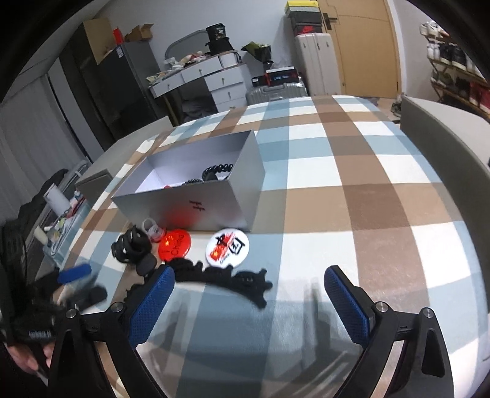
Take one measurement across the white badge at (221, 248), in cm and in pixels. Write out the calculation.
Real size ≈ 4.2 cm
Edges: (205, 248), (249, 248)
Size in the image = 249 - 205 = 44 px
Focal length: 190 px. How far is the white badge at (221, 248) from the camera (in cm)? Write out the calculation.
Depth = focal length * real size / size in the image = 190 * 4.2 / 44 = 18.1 cm
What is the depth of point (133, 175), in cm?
23.7
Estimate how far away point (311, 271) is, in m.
0.139
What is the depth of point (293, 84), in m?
1.131
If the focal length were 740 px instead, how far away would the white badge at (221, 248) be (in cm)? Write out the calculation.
Depth = focal length * real size / size in the image = 740 * 4.2 / 44 = 70.6 cm
